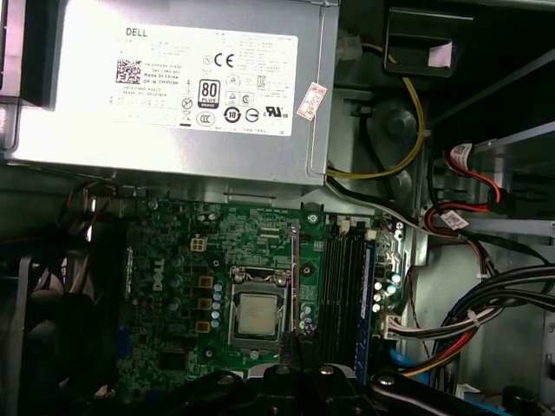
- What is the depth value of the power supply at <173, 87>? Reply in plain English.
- The distance from the camera to the power supply at <173, 87> comes out to 143 mm.
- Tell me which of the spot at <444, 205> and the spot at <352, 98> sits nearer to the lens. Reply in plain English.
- Weighing the spot at <444, 205> against the spot at <352, 98> for camera distance, the nearer is the spot at <444, 205>.
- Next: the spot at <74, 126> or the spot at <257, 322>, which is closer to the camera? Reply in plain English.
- Out of the spot at <74, 126> and the spot at <257, 322>, closest to the camera is the spot at <74, 126>.
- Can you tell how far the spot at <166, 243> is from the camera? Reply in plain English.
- The spot at <166, 243> is at a depth of 284 mm.
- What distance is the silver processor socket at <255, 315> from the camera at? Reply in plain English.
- Looking through the camera, the silver processor socket at <255, 315> is about 280 mm away.
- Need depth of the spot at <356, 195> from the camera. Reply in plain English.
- The range from the camera to the spot at <356, 195> is 284 mm.
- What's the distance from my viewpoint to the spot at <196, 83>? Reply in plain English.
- The image puts the spot at <196, 83> at a depth of 143 mm.
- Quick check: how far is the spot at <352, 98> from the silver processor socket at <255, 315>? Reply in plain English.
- The distance of the spot at <352, 98> from the silver processor socket at <255, 315> is about 203 mm.
